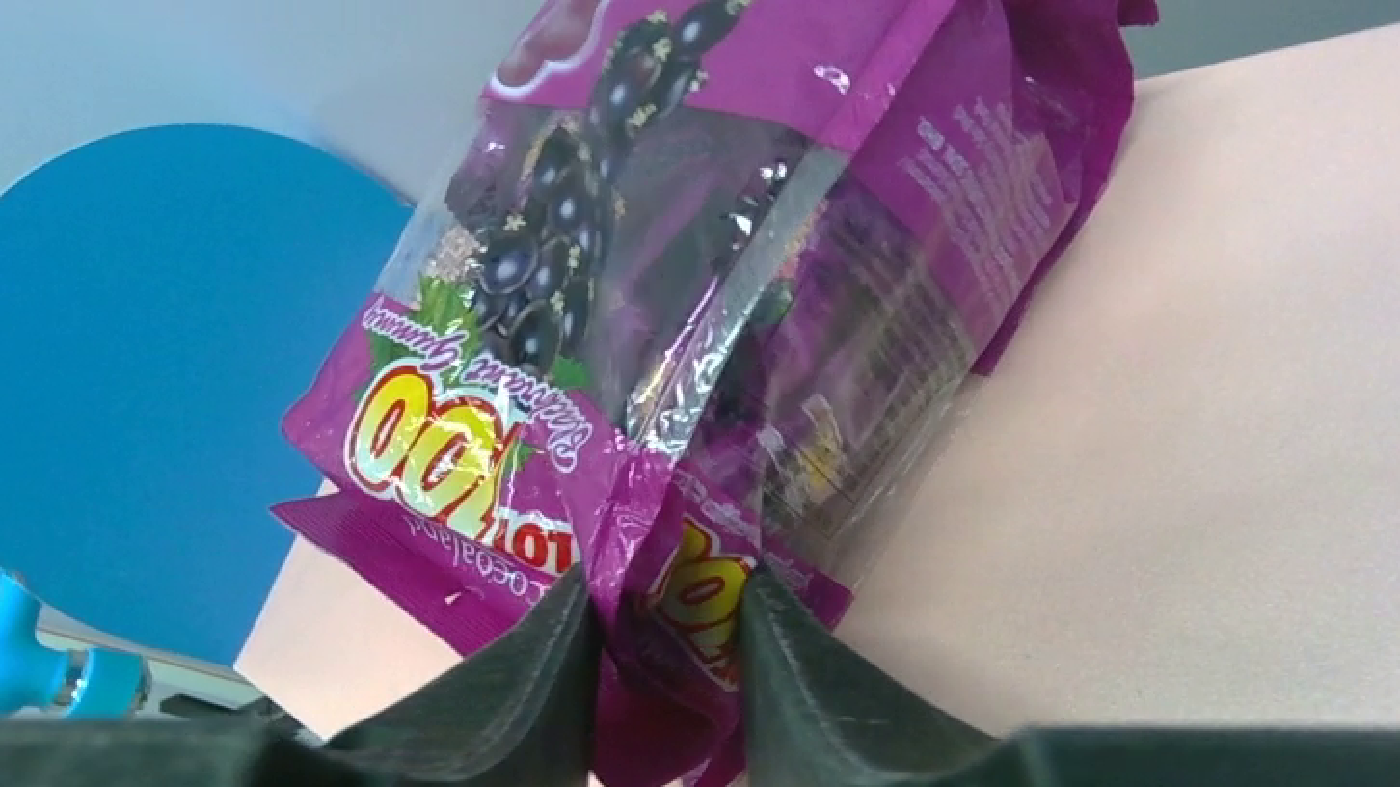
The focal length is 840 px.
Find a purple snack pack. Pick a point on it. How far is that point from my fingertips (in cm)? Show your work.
Where the fingertips would meet: pixel (636, 571), depth ≈ 14.9 cm
Purple snack pack: pixel (722, 261), depth ≈ 13.2 cm
Ahead = object depth − fingertip depth = 13.2 − 14.9 = -1.7 cm
Right of the fingertips ≈ 1.4 cm
Down from the fingertips ≈ -5.1 cm
Straight-line distance = √(ahead² + right² + down²) = √((-1.7)² + 1.4² + (-5.1)²) = 5.6 cm
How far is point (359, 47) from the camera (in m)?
0.295
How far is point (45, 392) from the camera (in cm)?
27.1
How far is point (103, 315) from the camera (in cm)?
28.2
